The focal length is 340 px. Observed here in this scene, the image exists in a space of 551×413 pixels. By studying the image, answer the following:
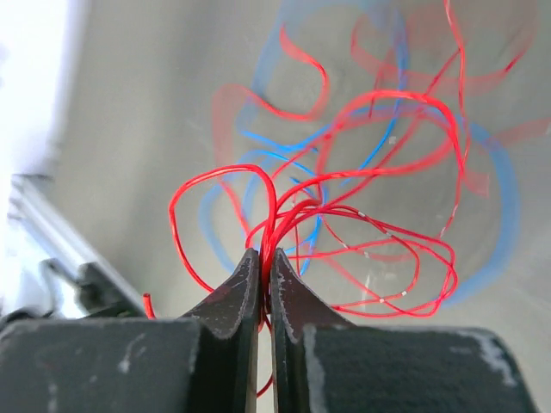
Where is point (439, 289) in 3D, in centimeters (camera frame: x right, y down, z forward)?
(11.1, 5.4, 22.6)

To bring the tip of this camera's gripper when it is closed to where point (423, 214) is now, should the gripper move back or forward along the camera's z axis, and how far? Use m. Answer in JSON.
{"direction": "forward", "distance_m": 0.077}

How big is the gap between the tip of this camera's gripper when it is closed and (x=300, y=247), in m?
0.131

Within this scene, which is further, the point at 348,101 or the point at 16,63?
the point at 16,63

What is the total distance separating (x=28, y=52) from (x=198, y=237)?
14.08 inches

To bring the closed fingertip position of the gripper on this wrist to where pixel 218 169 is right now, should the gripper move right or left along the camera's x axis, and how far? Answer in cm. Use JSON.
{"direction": "left", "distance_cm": 4.8}

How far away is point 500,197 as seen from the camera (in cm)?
20.2

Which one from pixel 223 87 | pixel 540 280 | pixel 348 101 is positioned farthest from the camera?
pixel 223 87

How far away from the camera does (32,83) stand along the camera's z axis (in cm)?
45.9

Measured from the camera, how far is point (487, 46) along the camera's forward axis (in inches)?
7.72

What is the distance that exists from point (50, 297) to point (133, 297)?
0.196 metres

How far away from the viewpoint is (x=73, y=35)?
40.6cm

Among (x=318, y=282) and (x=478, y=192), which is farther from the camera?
(x=318, y=282)

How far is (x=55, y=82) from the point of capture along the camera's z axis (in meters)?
0.439

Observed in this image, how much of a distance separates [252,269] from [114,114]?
0.344 metres

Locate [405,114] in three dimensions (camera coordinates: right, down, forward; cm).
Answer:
(8.7, -6.4, 22.4)

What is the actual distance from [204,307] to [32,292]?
0.613m

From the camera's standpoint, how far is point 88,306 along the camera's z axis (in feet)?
1.410

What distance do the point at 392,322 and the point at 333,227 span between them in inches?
3.19

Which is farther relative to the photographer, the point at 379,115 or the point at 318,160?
the point at 318,160

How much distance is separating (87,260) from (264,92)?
0.338 metres

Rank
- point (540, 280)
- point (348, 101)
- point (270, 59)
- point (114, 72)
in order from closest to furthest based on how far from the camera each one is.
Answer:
point (540, 280) < point (348, 101) < point (270, 59) < point (114, 72)

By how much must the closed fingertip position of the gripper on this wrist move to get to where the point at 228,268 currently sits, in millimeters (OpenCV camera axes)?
(-41, 36, 172)

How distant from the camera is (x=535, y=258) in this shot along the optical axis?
0.646 feet

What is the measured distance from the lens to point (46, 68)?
1.464ft

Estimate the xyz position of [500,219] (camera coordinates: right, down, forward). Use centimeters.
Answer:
(13.7, 0.6, 20.4)

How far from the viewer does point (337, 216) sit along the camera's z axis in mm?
258
